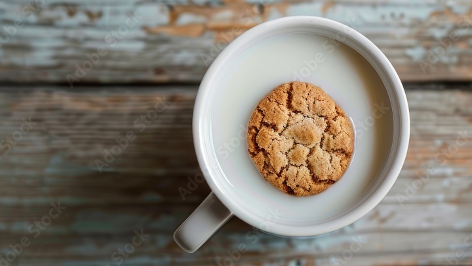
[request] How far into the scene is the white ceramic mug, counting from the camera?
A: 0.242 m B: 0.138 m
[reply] A
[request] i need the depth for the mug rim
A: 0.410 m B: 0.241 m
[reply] B
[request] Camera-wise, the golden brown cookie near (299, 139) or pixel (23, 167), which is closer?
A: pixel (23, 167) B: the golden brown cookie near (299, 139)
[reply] B
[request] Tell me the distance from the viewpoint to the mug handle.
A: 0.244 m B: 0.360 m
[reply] A
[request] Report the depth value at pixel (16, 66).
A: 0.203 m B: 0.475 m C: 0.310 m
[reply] C
